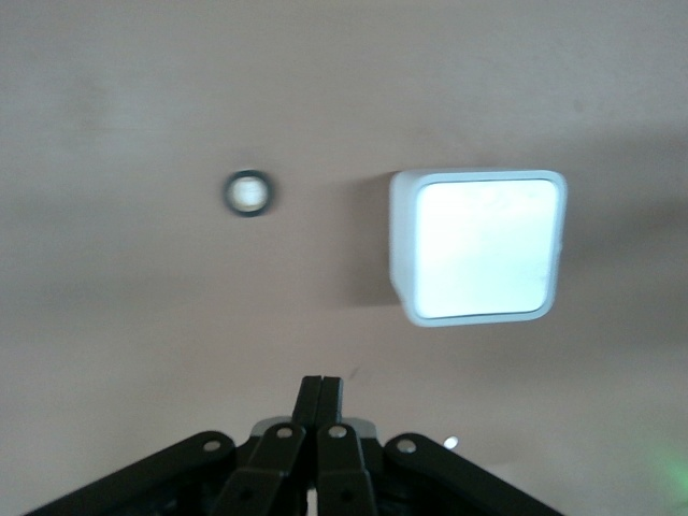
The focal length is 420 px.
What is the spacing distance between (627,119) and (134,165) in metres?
0.564

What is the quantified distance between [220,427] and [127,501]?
1.669 ft

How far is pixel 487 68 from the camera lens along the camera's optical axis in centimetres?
45.5

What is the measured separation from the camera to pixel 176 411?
1.779ft

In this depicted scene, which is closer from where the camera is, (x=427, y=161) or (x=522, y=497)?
(x=522, y=497)

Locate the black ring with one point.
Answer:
(249,192)

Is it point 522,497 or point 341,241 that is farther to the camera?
point 341,241

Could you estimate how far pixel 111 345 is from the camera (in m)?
0.510

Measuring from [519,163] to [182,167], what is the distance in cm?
38.6

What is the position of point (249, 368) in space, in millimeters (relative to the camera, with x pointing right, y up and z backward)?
(-125, -135, -533)

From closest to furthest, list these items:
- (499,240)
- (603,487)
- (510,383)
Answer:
(499,240)
(510,383)
(603,487)

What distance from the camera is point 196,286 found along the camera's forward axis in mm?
498

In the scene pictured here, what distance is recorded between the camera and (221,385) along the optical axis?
1.762 ft

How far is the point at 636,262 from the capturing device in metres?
0.533

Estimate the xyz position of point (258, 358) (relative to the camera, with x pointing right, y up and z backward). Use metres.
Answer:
(-0.113, -0.122, -0.530)

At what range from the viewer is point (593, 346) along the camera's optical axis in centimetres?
56.4

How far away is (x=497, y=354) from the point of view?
1.828 feet

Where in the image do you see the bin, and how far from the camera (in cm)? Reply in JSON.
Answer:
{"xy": [479, 247], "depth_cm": 38.3}

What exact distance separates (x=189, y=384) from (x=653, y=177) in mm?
632
